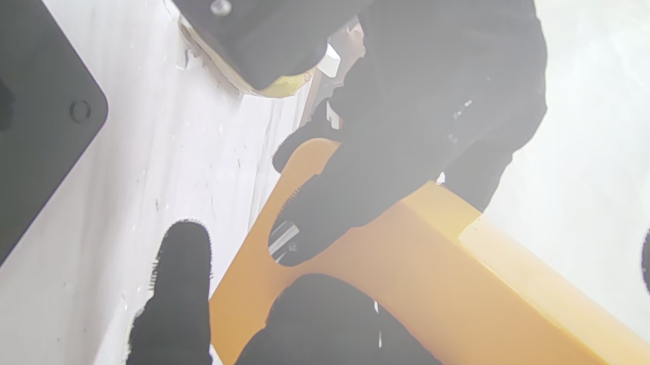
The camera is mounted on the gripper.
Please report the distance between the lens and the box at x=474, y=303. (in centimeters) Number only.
9.7
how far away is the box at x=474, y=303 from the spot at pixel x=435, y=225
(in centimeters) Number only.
2.2
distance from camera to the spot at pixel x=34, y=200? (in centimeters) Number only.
16.0
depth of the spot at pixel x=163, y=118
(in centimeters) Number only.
28.0
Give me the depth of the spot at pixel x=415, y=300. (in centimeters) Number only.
10.4
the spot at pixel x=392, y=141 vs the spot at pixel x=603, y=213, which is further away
spot at pixel x=603, y=213
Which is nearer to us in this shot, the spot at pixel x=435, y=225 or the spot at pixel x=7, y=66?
spot at pixel x=435, y=225
